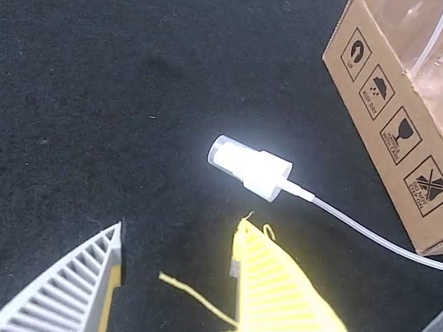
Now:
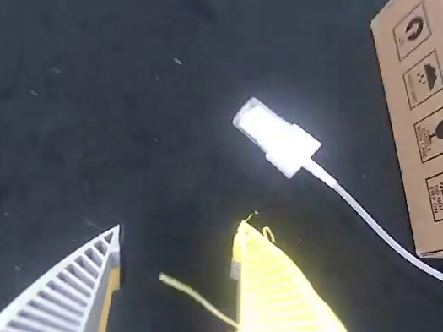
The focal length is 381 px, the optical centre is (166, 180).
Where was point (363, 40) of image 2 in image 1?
[318, 73]
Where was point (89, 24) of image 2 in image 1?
[69, 98]
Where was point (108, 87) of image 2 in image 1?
[90, 146]
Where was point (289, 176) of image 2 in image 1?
[270, 200]
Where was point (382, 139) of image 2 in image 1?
[355, 153]
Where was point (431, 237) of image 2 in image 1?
[425, 233]
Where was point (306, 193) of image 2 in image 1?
[290, 212]
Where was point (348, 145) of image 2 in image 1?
[322, 163]
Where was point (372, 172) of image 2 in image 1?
[352, 184]
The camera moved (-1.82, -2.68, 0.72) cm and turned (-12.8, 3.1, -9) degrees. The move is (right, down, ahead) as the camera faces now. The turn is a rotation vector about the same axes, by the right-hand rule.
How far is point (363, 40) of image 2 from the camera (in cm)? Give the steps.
Same point in image 1: (318, 73)
Lens distortion: small
With the camera's turn undone = (318, 73) rotated by (12.8, -3.1, 9) degrees = (329, 4)
Parallax in y = 4 - 40 = -36 px
Pixels from centre = 4 - 180 = -176 px
Depth = (focal length * move down - pixels from centre * move ahead) / parallax = (381 * (-2.68) - (-176) * 0.72) / (-36) = (-1021.08 - (-126.72)) / (-36) = -894.36 / (-36) = 24.8 cm
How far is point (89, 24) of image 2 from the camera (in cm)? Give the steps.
Same point in image 1: (69, 98)
Lens distortion: small
With the camera's turn undone = (69, 98) rotated by (12.8, -3.1, 9) degrees = (60, -17)
Parallax in y = -17 - 24 = -41 px
Pixels from centre = -17 - 180 = -197 px
Depth = (focal length * move down - pixels from centre * move ahead) / parallax = (381 * (-2.68) - (-197) * 0.72) / (-41) = (-1021.08 - (-141.84)) / (-41) = -879.24 / (-41) = 21.4 cm
